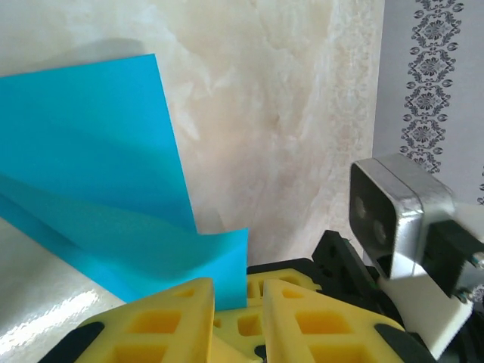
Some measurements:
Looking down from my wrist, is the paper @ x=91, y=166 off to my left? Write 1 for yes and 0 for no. 1
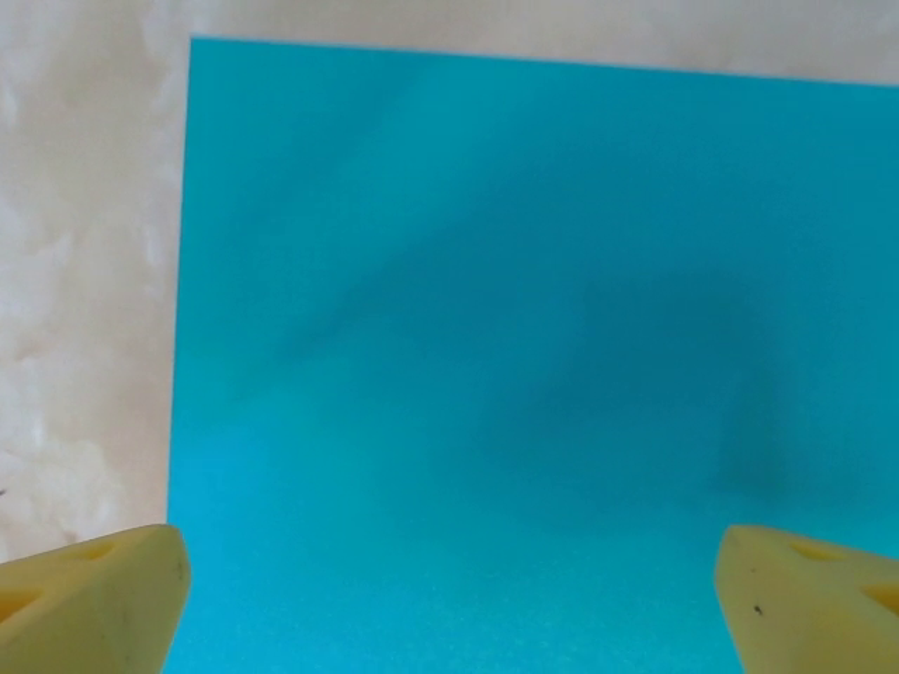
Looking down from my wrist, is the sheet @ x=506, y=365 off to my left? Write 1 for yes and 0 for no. 0
